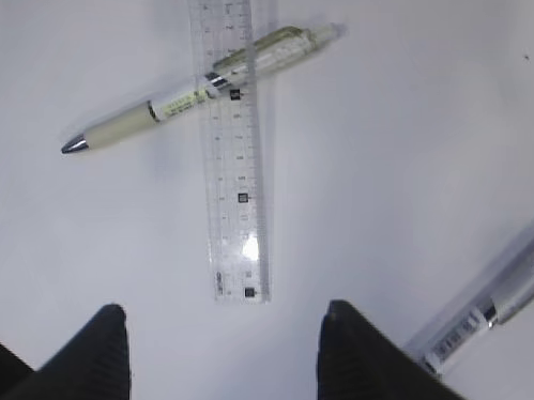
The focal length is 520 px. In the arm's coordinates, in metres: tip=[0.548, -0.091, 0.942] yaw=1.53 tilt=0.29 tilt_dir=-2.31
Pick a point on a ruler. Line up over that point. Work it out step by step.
Ruler: at (218, 0)
Where the gripper would land: (280, 188)
Offset right in the picture ≈ -0.033 m
Offset up in the picture ≈ 0.089 m
Picture right, in the arm's axes = (cos(yaw), sin(yaw)) = (cos(1.53), sin(1.53)) = (0.041, 0.999)
Picture up, in the arm's axes = (-sin(yaw), cos(yaw)) = (-0.999, 0.041)
Move = offset right × picture right + offset up × picture up = -0.033 × (0.041, 0.999) + 0.089 × (-0.999, 0.041) = (-0.090, -0.029) m
New position = tip + move = (0.548, -0.091) + (-0.090, -0.029) = (0.458, -0.120) m
Distance to move = √((-0.090)² + (-0.029)²) = 0.095 m
Lined up before the move (within 0.02 m)? 0.095 ≥ 0.02, so no
